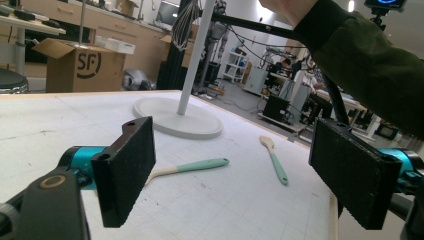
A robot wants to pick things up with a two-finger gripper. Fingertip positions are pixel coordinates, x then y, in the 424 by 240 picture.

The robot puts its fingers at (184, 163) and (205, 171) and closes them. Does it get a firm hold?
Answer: No

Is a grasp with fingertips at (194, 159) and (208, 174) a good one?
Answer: Yes

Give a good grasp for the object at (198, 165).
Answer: [[189, 161], [200, 174]]

